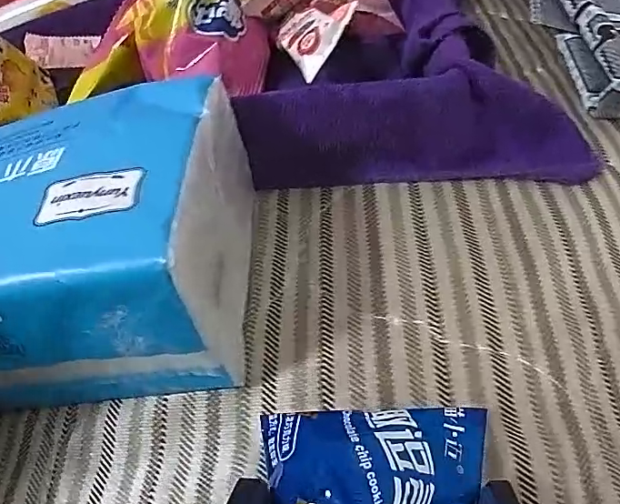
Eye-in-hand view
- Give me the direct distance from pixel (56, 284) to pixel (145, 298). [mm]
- ~21mm.
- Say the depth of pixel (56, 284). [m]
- ~0.114m.
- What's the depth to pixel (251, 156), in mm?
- ~197mm.
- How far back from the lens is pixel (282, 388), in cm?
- ~14.8cm.
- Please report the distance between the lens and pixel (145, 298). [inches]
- ~4.6in.
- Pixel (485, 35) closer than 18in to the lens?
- Yes.
